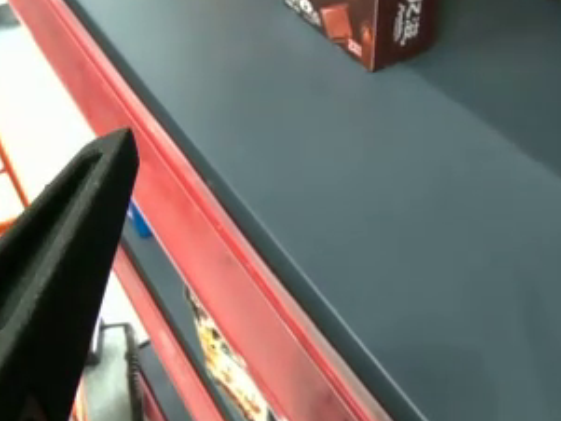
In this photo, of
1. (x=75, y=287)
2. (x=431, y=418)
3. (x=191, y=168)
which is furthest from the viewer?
(x=191, y=168)

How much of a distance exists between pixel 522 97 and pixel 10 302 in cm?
27.7

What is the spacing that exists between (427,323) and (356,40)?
0.163m

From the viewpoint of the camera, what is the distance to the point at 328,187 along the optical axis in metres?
0.270

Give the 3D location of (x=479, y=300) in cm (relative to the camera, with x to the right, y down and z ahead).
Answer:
(7.6, 3.4, 22.8)

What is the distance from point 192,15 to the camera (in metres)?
0.365

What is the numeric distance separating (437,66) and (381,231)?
0.120 m

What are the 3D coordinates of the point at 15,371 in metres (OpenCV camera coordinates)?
(-0.032, 0.019, 0.077)

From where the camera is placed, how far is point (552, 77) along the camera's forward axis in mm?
311

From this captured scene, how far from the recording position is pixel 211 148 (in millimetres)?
292

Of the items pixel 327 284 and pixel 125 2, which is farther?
pixel 125 2

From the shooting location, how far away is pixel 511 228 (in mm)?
248

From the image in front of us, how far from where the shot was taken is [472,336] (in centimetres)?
22.0

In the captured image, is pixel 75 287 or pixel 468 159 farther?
pixel 468 159

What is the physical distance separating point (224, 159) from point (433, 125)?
0.102 m

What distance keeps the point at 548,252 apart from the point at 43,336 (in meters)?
0.209

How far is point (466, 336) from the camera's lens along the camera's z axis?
22.0 cm

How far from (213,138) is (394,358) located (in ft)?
0.451

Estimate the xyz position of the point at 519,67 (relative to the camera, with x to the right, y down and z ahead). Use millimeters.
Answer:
(130, -78, 317)

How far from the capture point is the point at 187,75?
32.8 centimetres

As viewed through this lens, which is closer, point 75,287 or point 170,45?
point 75,287

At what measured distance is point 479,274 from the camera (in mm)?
236

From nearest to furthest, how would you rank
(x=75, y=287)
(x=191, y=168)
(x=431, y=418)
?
1. (x=75, y=287)
2. (x=431, y=418)
3. (x=191, y=168)
